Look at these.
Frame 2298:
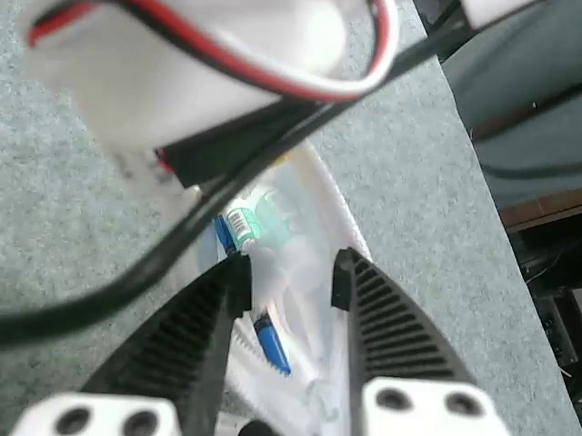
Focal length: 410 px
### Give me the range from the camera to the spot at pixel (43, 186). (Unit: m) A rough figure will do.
0.26

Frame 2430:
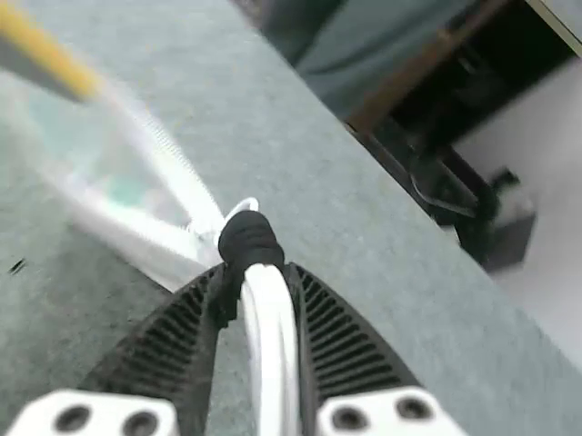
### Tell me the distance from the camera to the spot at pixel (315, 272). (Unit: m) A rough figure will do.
0.43

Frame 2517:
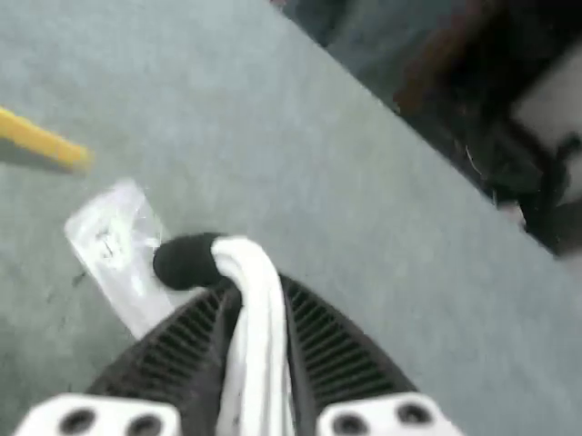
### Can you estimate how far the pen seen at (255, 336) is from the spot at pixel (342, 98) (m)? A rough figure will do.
0.43

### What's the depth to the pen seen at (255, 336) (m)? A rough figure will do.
0.11

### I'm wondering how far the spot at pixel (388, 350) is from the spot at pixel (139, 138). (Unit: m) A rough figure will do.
0.31

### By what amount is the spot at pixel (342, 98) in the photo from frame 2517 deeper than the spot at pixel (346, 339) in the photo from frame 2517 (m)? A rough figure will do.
0.39

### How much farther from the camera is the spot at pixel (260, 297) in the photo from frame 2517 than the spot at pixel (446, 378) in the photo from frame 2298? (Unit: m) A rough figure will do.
0.03

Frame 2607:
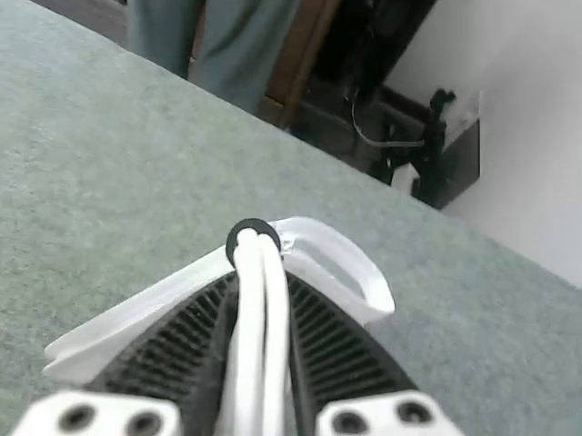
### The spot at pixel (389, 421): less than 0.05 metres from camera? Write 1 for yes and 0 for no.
0

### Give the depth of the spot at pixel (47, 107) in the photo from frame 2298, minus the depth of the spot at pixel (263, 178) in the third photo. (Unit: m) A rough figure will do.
-0.14

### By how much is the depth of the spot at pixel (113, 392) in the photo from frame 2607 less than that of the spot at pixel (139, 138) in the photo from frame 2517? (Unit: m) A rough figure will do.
0.31

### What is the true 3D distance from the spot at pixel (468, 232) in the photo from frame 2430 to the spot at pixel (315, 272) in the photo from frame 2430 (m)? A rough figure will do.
1.51

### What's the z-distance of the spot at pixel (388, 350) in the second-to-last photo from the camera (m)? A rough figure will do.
0.38

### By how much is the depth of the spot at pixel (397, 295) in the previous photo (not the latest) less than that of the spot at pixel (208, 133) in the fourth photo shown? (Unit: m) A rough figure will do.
0.09

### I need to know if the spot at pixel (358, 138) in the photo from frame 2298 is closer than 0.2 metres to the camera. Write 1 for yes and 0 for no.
0

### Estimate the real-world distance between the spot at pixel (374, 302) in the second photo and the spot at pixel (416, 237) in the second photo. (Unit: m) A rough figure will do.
0.12

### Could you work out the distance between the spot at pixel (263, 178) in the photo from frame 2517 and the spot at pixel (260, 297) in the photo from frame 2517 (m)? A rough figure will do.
0.30

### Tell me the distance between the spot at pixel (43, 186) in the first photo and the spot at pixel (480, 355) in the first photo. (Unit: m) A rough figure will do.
0.40

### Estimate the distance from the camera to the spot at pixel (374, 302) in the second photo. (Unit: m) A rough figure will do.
0.44

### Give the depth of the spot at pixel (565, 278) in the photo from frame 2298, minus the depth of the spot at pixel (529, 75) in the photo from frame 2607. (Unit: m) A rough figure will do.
0.28

